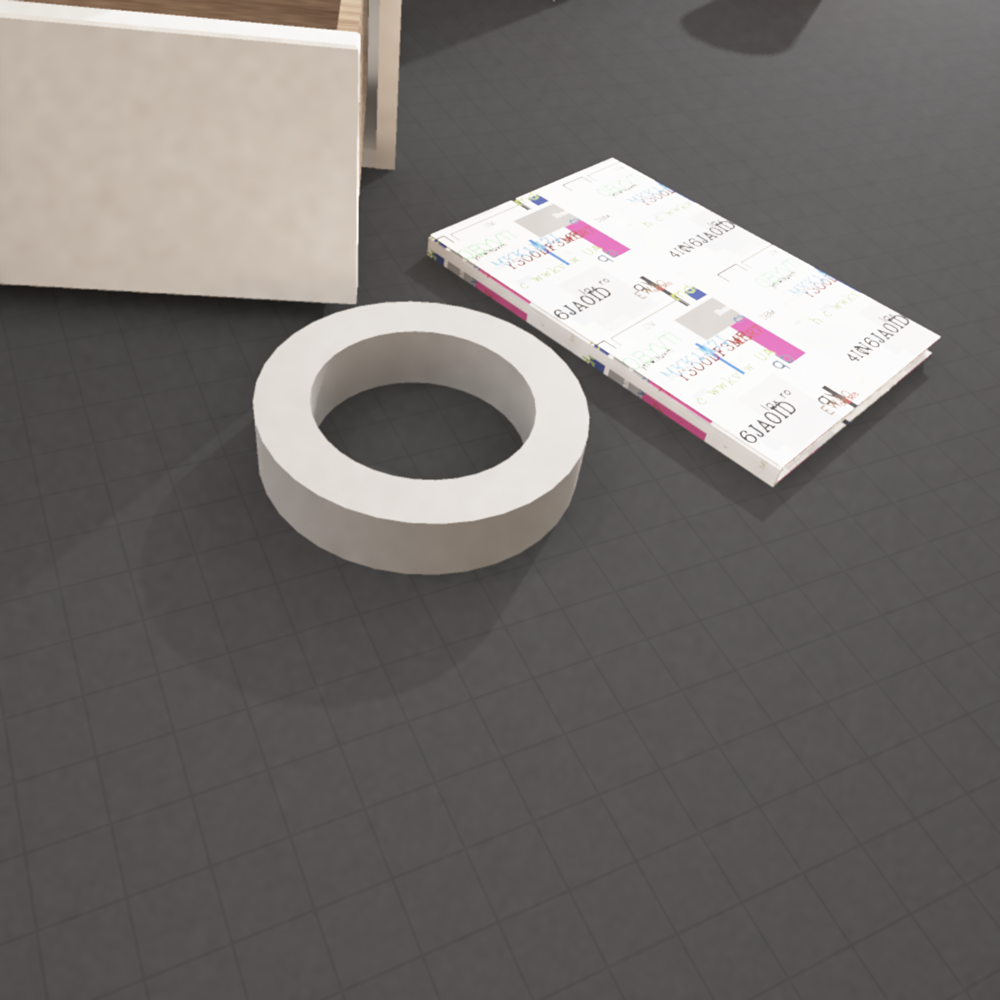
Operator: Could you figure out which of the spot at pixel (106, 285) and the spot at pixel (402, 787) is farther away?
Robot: the spot at pixel (106, 285)
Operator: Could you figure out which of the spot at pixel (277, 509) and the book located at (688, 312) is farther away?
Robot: the book located at (688, 312)
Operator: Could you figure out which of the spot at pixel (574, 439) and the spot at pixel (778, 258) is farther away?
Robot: the spot at pixel (778, 258)
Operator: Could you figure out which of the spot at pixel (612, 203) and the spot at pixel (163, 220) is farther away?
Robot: the spot at pixel (612, 203)
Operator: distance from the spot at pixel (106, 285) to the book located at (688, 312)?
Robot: Roughly 9.1 inches.
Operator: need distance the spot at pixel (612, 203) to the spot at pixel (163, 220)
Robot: Straight line: 8.3 inches.
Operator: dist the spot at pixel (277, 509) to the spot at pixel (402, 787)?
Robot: 4.2 inches or so.
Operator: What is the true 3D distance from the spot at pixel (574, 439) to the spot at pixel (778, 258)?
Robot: roughly 7.2 inches
